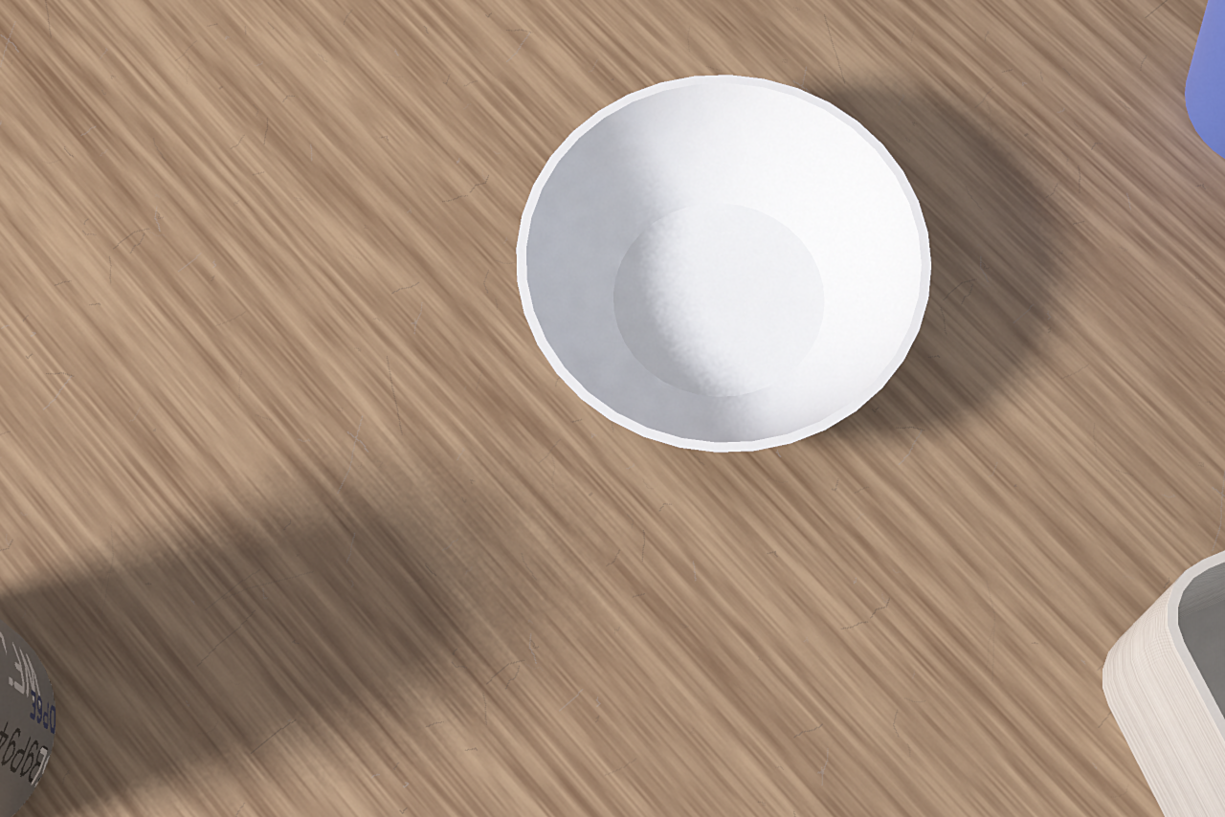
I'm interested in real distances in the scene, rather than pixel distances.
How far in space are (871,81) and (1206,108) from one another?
0.109 m

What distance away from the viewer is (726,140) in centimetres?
63.2

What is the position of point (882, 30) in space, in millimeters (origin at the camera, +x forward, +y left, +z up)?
(666, -92, 129)

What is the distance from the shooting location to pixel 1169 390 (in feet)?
2.033

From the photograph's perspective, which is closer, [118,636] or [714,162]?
[118,636]

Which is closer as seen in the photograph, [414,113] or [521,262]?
[521,262]

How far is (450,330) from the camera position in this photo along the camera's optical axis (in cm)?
62.9

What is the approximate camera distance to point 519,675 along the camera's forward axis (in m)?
0.589

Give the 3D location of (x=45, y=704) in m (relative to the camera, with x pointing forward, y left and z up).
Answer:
(0.571, 0.166, -0.086)

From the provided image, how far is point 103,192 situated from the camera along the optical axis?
0.647 meters

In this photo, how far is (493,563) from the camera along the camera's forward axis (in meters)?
0.601

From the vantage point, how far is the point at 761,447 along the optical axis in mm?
576

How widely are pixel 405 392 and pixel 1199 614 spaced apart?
10.00 inches

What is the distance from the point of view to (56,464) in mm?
614

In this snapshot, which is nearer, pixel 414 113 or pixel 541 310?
pixel 541 310

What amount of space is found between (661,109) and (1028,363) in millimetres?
142

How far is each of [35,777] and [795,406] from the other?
0.825 ft
